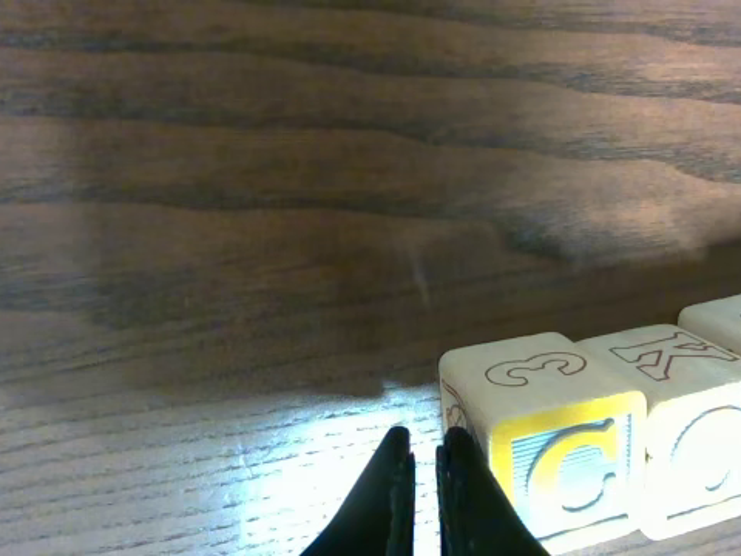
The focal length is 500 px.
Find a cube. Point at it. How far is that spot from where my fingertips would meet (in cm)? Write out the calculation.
Where the fingertips would meet: at (416, 456), depth ~ 9.5 cm
Cube: at (715, 394), depth ~ 9.0 cm
Forward = object depth - fingertip depth = 9.0 - 9.5 = -0.5 cm
Right of the fingertips ~ 5.4 cm
Down from the fingertips ~ -1.3 cm
Total distance = sqrt(forward**2 + right**2 + down**2) = sqrt((-0.5)**2 + 5.4**2 + (-1.3)**2) = 5.6 cm
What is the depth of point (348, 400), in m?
0.11
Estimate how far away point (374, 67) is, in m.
0.09
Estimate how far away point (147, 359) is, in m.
0.10
